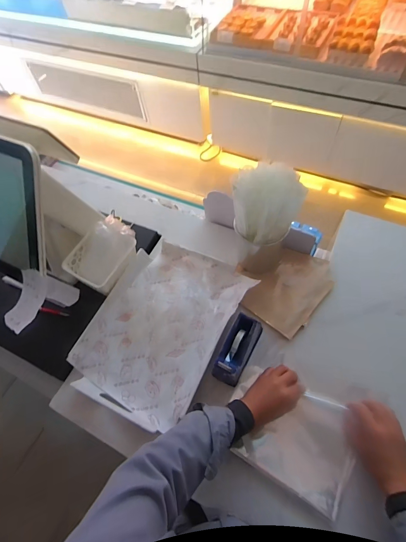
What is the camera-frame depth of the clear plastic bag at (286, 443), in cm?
56.2
